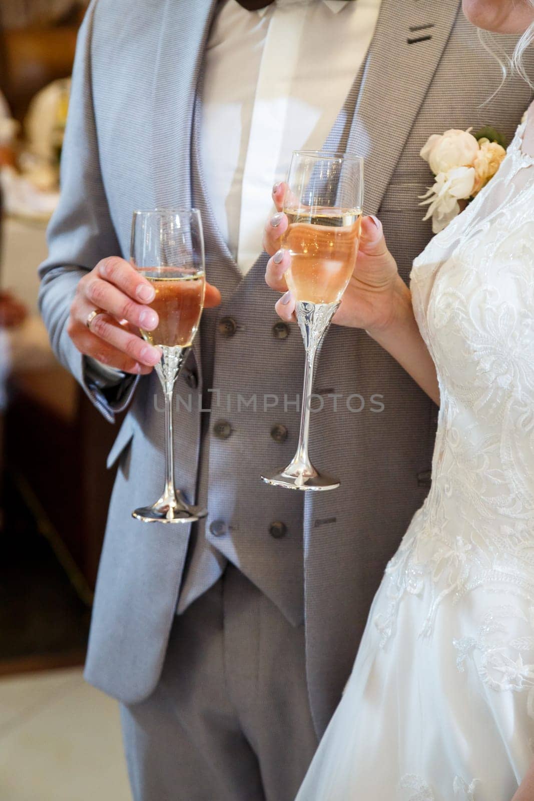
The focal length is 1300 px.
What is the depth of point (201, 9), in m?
1.10
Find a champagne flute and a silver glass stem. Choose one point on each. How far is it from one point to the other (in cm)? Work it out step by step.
Champagne flute: pixel (319, 273), depth ≈ 88.2 cm
Silver glass stem: pixel (313, 344), depth ≈ 92.5 cm
Difference across the image ≈ 4.6 cm
Depth difference = 92.5 - 88.2 = 4.3 cm
Distance = sqrt(difference across the image^2 + depth difference^2) = sqrt(4.6^2 + 4.3^2) = 6.3 cm
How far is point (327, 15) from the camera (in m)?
1.08
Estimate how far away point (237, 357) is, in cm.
105.2
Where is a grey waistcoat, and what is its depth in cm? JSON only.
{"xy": [261, 335], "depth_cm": 104.5}
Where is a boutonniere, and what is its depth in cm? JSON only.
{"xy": [459, 170], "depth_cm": 96.4}
